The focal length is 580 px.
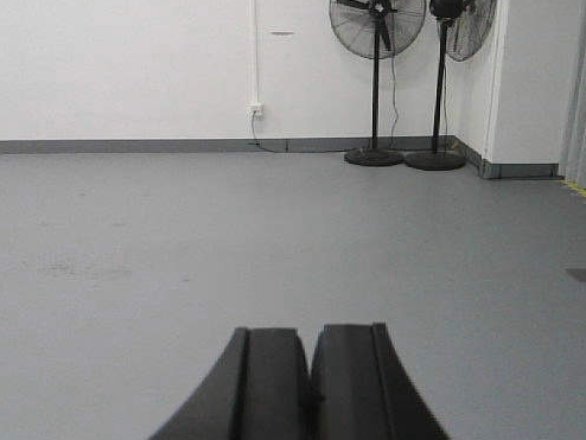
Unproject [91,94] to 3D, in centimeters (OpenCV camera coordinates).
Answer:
(-137.3, -86.0, 408.3)

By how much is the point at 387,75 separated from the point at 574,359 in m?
2.651

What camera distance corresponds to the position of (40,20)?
3925mm

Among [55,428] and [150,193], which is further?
[150,193]

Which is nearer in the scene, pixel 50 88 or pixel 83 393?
pixel 83 393

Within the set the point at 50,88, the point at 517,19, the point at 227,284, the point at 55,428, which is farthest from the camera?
the point at 50,88

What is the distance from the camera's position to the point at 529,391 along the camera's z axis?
1.594 m

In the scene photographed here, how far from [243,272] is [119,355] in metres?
0.657

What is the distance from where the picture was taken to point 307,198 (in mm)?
3172

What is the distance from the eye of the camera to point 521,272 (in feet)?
7.518

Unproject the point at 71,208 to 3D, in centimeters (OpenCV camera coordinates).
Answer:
(-115.2, -6.2, 311.6)

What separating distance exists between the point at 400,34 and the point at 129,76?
1832 millimetres

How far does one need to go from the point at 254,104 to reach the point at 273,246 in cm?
175.6

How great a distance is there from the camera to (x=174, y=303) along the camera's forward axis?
2.108 m

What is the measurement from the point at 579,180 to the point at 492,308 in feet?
5.010

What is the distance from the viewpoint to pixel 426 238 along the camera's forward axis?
2628 millimetres

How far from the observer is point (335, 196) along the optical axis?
3211 millimetres

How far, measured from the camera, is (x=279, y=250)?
2524 mm

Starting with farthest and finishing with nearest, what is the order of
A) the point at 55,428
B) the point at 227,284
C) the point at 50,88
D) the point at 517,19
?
the point at 50,88 > the point at 517,19 > the point at 227,284 > the point at 55,428

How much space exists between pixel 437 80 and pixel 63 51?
2.462 m

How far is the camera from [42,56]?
4003 mm

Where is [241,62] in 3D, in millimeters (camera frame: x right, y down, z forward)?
(-349, -1066, 3990)

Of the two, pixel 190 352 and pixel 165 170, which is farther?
pixel 165 170
